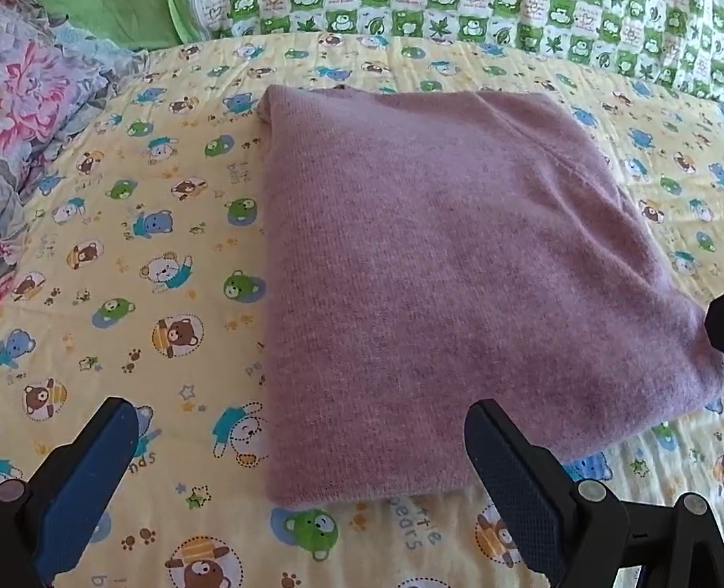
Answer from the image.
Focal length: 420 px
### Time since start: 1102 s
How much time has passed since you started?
1102 s

### Need the farther of the purple knit sweater near [445, 275] and the surface at [611, 63] from the camera.
surface at [611, 63]

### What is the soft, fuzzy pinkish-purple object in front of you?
A folded knit garment, likely a sweater

### Camera-to-yellow sheet near [172, 355] range, in centimetres? Roughly is fine.
21

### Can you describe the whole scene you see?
A folded, fuzzy mauve knit item lies on pale yellow fabric printed with cartoon bears, stars and paw prints. Behind it is green and white patterned fabric, and a ruffled fabric with a pink flower is at the upper left. My dark gripper fingers reach in from the bottom of the view.

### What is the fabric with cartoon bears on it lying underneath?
The folded pinkish-purple knit item

